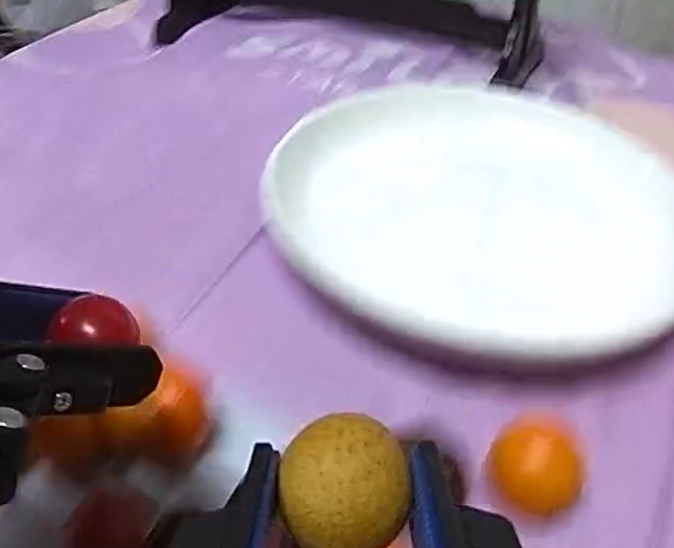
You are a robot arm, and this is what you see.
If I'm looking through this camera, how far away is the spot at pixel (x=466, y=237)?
358 mm
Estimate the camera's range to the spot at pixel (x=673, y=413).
266 mm
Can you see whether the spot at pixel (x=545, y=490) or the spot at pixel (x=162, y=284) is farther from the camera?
The spot at pixel (x=162, y=284)
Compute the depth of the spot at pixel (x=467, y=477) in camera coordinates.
248 mm
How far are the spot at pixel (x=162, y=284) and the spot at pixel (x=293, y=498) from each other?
241 mm
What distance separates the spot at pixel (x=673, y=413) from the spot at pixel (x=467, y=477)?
107 mm
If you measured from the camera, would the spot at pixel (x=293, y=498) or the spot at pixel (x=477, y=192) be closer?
The spot at pixel (x=293, y=498)
